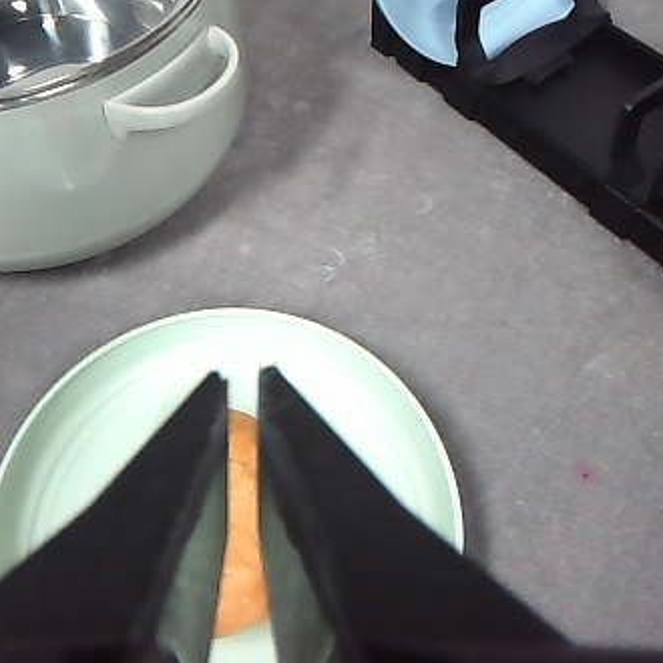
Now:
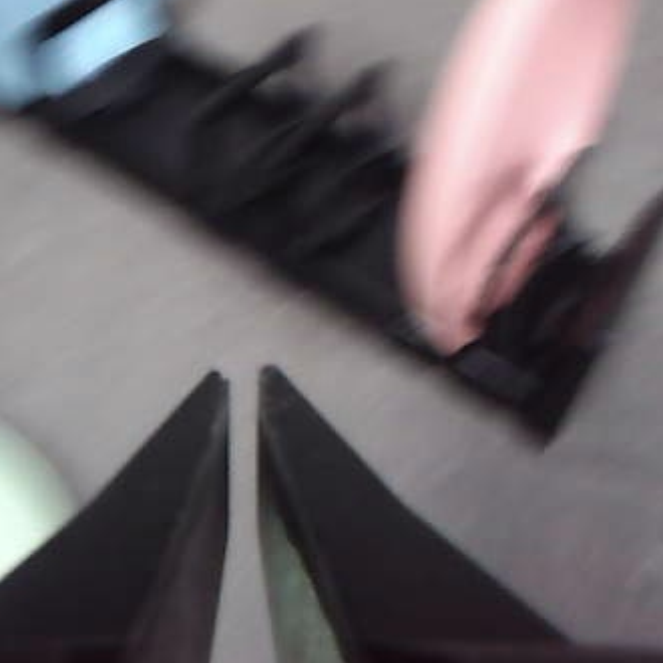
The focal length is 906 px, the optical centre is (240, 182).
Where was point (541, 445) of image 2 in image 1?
out of view
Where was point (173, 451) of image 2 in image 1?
on the gripper
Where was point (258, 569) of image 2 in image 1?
[631, 560]
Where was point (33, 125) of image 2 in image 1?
[447, 87]
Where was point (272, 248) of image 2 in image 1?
out of view
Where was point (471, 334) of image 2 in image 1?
out of view
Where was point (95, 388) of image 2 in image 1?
[483, 348]
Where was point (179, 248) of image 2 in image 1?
[581, 230]
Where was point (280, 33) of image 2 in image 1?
out of view
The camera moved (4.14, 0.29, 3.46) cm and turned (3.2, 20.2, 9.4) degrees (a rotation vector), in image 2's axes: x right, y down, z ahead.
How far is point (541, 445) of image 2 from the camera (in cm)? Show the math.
Match in image 1: out of view, so can't triangulate
Depth by eye ~ 42.7 cm
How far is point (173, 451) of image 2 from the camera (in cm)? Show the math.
Match in image 1: it moves with the camera, so can't triangulate
Depth by eye ~ 9.9 cm
